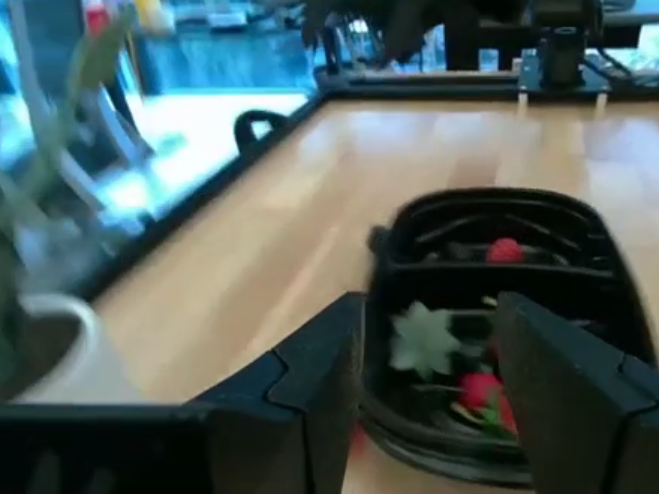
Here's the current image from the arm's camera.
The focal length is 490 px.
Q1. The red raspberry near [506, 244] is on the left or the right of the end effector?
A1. The red raspberry near [506, 244]? right.

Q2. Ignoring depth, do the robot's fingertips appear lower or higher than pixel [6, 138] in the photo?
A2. The robot's fingertips are lower in the photo.

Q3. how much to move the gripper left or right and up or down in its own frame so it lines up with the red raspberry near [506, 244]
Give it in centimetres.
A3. You'd move 7.5 cm to the right and 7.7 cm down.

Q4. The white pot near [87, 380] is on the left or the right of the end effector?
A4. The white pot near [87, 380]? left.

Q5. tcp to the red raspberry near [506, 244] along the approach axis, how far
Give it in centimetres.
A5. About 23.5 cm along the axis.

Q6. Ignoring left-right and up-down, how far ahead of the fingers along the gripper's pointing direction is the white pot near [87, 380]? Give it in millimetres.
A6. It's 90 mm.

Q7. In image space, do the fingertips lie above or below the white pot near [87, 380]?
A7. In the photo, the fingertips are above the white pot near [87, 380].

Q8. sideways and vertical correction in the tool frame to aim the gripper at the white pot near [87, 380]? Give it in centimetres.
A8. The sideways and vertical offset from the gripper's axis to the white pot near [87, 380] is 15.1 cm to the left and 8.8 cm down.

